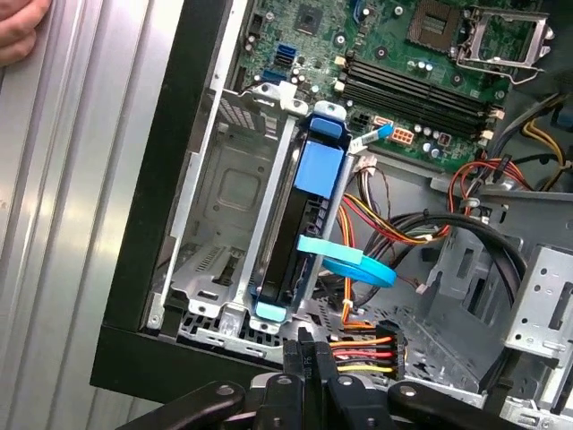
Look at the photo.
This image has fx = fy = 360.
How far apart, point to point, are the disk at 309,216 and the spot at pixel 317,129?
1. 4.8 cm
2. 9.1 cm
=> 1
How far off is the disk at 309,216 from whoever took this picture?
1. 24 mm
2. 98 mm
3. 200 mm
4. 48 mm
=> 3
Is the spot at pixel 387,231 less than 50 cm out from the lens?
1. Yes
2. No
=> 1
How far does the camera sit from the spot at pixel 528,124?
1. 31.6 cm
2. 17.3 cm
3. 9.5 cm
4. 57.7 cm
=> 1
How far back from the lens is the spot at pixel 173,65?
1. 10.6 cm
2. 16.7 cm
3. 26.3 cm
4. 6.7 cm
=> 2
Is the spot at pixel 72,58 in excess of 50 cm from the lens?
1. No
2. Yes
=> 1
